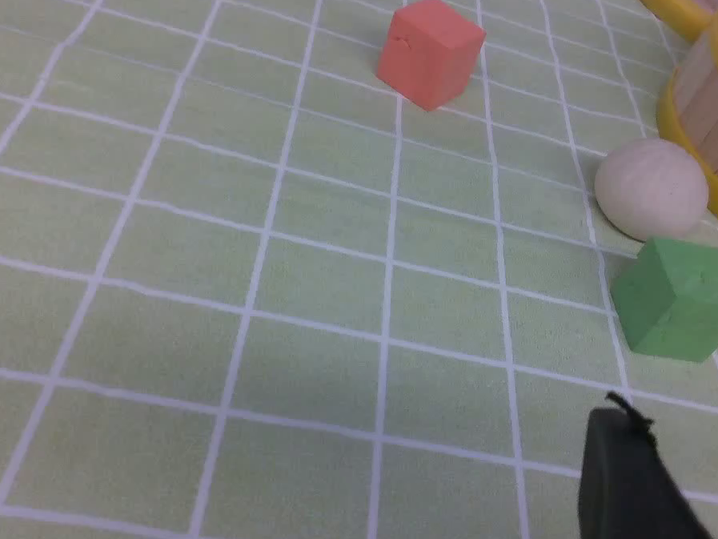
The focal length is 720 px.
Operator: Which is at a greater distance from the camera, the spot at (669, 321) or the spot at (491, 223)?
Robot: spot at (491, 223)
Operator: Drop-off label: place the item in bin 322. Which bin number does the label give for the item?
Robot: Bin 322
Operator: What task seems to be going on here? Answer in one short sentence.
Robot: The gripper seems to be moving among small objects, perhaps to pick one up.
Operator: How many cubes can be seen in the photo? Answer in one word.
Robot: Two
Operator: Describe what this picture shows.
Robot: A red cube, a green cube and a pale rounded object sit on a green surface with a light grid pattern, with part of a yellow-edged object at the top right and a dark gripper tip at the bottom right.
